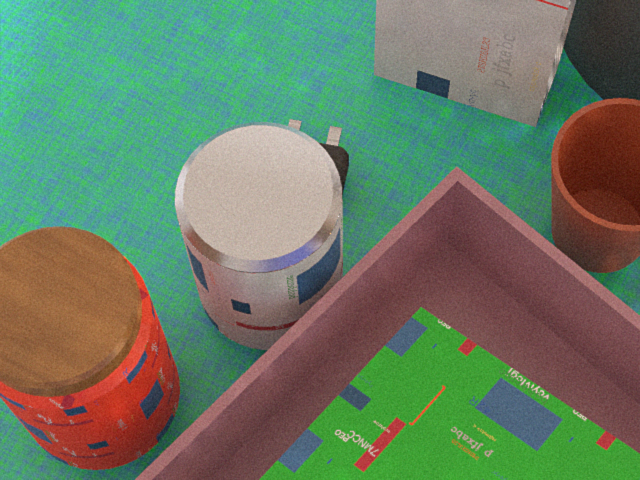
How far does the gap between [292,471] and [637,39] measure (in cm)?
27.6

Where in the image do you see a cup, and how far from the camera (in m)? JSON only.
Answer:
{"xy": [598, 185], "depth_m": 0.685}

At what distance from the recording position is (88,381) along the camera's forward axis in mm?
527

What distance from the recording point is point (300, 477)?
1.818ft

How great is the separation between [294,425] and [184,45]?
230 millimetres

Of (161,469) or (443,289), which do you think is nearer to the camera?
(161,469)

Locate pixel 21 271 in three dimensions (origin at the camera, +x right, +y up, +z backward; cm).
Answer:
(-12.4, -1.3, -54.1)

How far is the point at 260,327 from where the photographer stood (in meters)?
0.62

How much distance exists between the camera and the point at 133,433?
599 mm

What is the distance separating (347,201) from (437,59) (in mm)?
88

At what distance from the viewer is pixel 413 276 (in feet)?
2.20

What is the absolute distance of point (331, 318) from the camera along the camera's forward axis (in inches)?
23.80

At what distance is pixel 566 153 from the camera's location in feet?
2.10

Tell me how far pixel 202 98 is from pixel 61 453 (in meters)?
0.22

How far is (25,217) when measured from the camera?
692 millimetres

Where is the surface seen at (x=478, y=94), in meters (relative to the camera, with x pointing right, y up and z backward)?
(0.085, 0.078, -0.700)

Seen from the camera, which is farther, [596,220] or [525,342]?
[525,342]

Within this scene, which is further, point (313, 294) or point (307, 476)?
point (313, 294)

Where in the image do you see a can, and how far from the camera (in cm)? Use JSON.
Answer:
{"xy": [260, 228], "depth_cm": 56.6}
